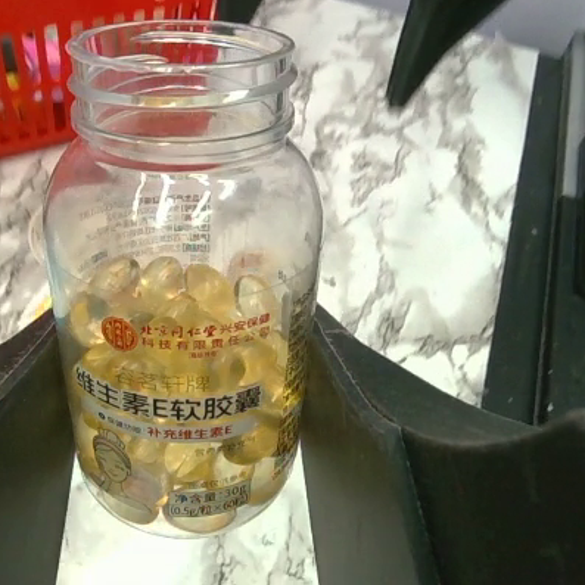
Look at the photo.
The pill bottle at pixel (184,214) is roughly 5 centimetres across.
From the look of it, the pill bottle at pixel (184,214) is 9 centimetres from the camera.
The longest side of the pill bottle at pixel (184,214) is approximately 10 centimetres.
